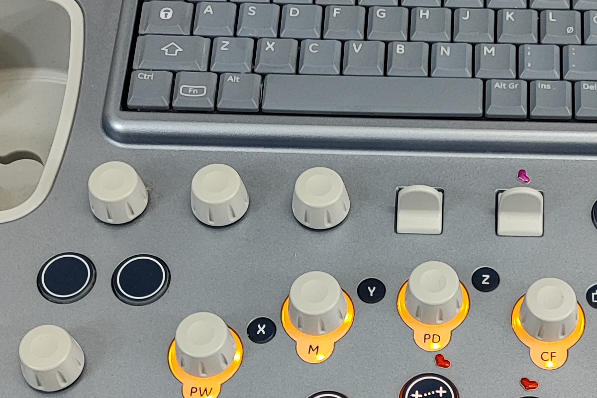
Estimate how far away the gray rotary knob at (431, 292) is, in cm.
49.7
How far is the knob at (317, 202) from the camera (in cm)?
51.6
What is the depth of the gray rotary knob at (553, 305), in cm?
49.3
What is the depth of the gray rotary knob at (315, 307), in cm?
49.4
